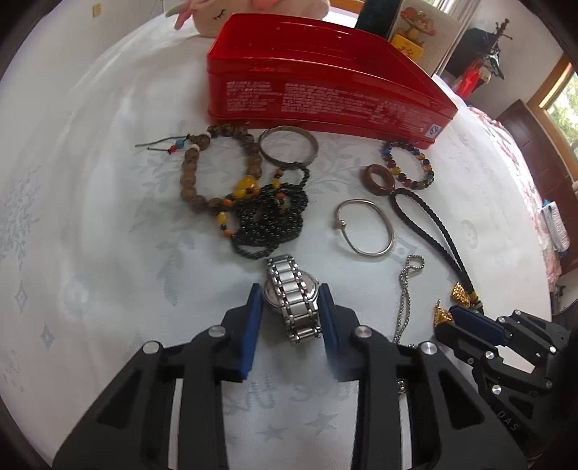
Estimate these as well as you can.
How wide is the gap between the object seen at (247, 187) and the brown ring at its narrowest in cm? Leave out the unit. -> 8.0
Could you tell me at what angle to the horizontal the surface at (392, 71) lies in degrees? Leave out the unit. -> 88
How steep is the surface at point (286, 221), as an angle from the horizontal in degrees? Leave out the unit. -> 15
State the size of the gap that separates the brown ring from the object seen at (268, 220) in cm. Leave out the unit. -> 5.0
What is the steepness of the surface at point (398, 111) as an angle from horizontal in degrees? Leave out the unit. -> 89
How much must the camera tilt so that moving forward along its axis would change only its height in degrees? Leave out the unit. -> 25
